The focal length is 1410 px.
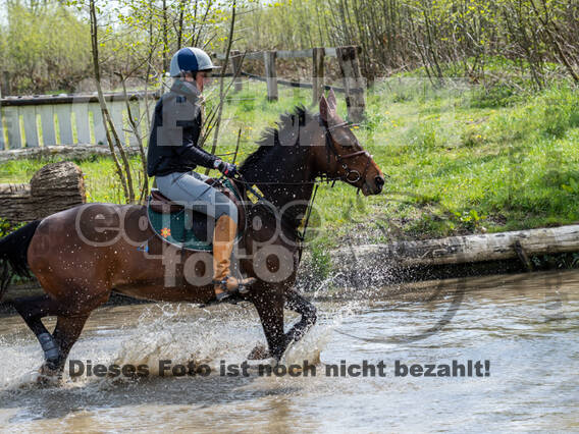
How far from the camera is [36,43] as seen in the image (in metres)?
50.1

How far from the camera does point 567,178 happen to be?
797 inches

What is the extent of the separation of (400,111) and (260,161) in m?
17.9

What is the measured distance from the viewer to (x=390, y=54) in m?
35.4

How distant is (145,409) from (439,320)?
450cm

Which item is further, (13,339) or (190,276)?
(13,339)

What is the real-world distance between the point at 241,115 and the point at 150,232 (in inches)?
775

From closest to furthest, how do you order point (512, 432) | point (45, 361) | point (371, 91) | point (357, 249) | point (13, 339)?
point (512, 432)
point (45, 361)
point (13, 339)
point (357, 249)
point (371, 91)

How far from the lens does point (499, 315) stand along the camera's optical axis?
14.4 m

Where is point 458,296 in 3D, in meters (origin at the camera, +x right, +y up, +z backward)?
(1.94, -0.92, -16.24)

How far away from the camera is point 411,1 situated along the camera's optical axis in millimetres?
31556

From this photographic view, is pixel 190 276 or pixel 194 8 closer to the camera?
pixel 190 276

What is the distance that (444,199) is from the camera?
20.0 meters

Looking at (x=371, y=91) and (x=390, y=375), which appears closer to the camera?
(x=390, y=375)

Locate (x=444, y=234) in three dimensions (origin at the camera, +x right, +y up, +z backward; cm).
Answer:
(206, -24, -1864)

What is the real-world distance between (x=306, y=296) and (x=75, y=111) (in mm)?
12471

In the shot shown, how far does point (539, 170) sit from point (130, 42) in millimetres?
6307

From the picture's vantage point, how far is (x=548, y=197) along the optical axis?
19579 millimetres

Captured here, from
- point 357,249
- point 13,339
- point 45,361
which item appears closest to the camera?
point 45,361

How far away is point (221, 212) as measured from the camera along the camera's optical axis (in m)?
11.4

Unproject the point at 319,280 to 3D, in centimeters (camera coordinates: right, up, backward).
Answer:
(38, -80, -1769)

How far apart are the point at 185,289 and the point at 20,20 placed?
42.0m

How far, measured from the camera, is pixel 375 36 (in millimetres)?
35051
